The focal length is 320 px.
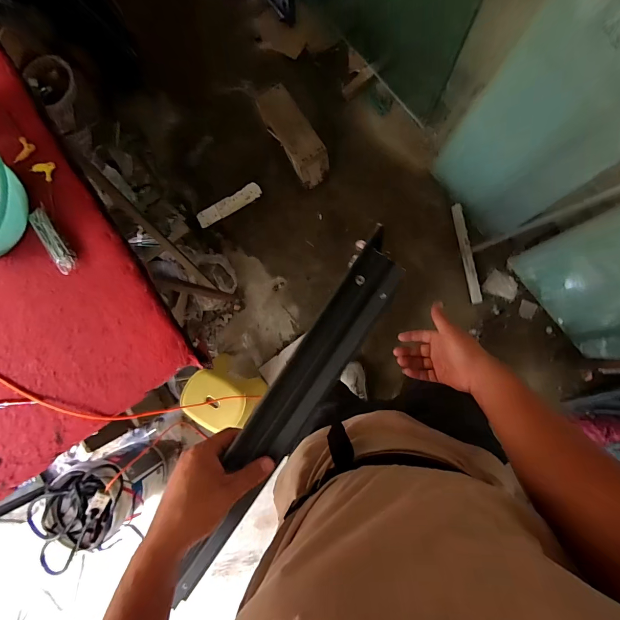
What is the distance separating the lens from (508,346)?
139.7cm

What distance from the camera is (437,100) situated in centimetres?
136.3

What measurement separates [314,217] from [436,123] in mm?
678

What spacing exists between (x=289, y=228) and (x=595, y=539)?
56.75 inches

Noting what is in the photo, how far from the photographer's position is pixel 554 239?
4.247 ft

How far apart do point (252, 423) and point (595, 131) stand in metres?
1.273

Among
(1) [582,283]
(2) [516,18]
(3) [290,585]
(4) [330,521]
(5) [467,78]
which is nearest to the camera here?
(3) [290,585]

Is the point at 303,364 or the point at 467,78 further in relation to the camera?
the point at 467,78

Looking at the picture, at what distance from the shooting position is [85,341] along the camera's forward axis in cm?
73.0

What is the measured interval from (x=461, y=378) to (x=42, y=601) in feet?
7.572

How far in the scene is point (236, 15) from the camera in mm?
1554

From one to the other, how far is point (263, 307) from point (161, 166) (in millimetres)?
861

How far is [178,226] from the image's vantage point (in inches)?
51.50

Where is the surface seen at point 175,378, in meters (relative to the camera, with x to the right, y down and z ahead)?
(-0.614, 0.311, 1.453)

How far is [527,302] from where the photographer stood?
1.361 meters

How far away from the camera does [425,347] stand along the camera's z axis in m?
0.592

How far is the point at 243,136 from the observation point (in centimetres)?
152.7

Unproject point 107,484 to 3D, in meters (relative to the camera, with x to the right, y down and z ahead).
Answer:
(-0.744, 0.641, 1.174)

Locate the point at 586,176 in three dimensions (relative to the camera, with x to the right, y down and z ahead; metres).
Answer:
(0.916, -0.443, 1.058)

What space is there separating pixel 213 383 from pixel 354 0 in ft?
5.875

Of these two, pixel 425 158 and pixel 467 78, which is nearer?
pixel 467 78

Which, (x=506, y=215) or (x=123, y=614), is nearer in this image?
(x=123, y=614)

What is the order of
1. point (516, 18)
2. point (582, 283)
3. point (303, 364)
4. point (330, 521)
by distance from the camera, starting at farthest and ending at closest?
point (582, 283)
point (516, 18)
point (303, 364)
point (330, 521)
